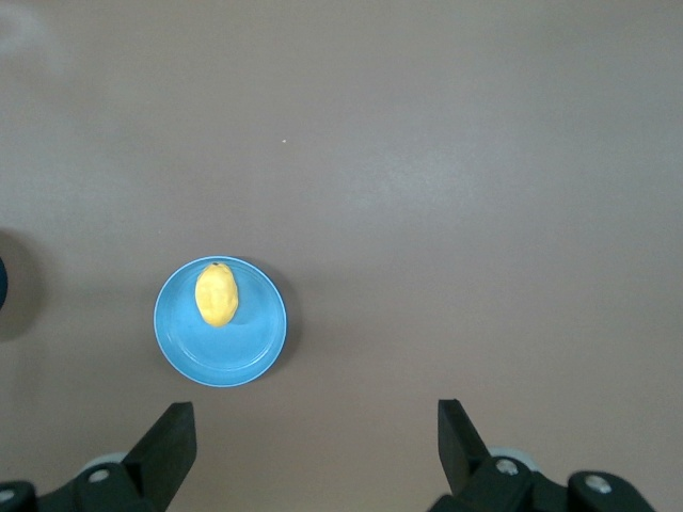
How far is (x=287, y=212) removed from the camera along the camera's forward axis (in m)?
0.61

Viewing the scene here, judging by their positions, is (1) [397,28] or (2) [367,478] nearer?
(1) [397,28]

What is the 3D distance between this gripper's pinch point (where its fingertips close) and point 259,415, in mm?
529

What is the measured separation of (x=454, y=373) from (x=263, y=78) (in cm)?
52.5

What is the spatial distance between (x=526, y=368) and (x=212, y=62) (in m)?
0.65

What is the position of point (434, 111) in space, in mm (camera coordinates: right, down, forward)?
(131, -212, 596)

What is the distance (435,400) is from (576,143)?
1.433ft

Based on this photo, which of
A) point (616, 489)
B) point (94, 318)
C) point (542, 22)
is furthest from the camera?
point (94, 318)

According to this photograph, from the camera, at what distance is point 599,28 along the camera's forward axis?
0.58 meters

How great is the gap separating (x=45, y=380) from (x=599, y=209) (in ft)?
2.91

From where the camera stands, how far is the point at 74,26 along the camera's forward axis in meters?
0.59

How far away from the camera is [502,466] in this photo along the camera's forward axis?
0.10 m

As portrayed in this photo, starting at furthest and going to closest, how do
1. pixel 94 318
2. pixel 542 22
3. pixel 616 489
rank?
1. pixel 94 318
2. pixel 542 22
3. pixel 616 489

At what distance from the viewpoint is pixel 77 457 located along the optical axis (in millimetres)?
655

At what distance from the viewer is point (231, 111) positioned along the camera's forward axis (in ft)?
1.97

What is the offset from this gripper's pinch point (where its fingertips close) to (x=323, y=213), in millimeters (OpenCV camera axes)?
(-19, -125, 449)

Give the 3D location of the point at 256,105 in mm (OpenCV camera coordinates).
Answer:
(-127, -222, 599)

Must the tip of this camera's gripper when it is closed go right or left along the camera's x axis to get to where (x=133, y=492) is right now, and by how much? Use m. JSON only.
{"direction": "left", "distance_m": 0.038}

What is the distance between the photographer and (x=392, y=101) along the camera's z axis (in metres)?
0.60

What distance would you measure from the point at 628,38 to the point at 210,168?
0.63 m

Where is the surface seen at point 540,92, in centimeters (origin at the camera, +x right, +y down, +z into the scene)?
(28.3, -23.9, 59.1)

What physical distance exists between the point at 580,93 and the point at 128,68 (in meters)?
0.66

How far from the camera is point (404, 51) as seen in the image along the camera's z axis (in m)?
0.59

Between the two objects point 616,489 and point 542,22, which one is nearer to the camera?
point 616,489

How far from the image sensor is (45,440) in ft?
2.14

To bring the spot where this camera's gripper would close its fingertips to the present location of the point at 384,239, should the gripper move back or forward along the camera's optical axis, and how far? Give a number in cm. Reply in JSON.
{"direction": "forward", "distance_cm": 45.1}
